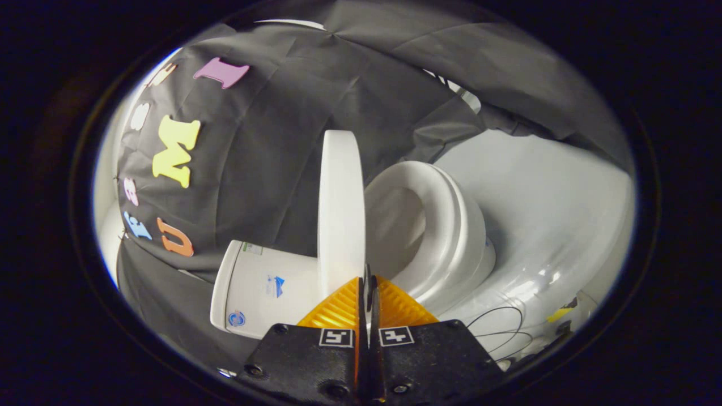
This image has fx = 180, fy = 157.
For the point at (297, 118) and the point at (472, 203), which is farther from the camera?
the point at (297, 118)
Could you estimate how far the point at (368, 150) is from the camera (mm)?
roughly 967 millimeters
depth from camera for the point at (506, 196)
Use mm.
roughly 442 millimeters
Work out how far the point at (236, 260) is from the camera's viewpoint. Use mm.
roughly 435 millimeters
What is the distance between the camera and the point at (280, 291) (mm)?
roughly 423 millimeters
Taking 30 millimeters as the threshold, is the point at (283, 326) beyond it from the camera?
yes
